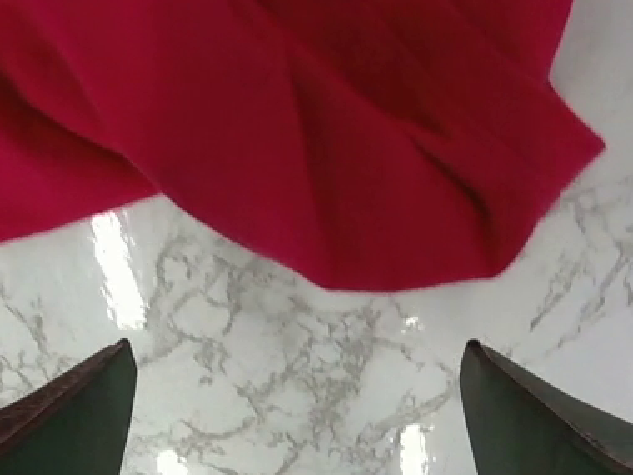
Taking depth into account, what's the distance between the point at (227, 249) and the point at (487, 429) in metres? Answer in a sentence.
=> The 3D distance between the point at (227, 249) and the point at (487, 429) comes to 0.092 metres.
Is the camera closer to the point at (608, 250) than to the point at (487, 429)?
=> No
How far from the camera would you say the point at (227, 249) is in metres? Answer in a sentence.
=> Relative to the camera, the point at (227, 249) sits at a depth of 0.189 metres.
The point at (553, 2) — depth in metres? Answer in a sentence.
=> In camera coordinates, the point at (553, 2) has a depth of 0.155 metres.
Need depth of the point at (537, 10) from the camera. I need it in metres. Answer in a sentence.
=> Relative to the camera, the point at (537, 10) sits at a depth of 0.156 metres.
Tell me how far into the scene the point at (602, 90) sits, measured from the camera. I need it in metres. Answer in a sentence.
=> The depth of the point at (602, 90) is 0.174 metres.
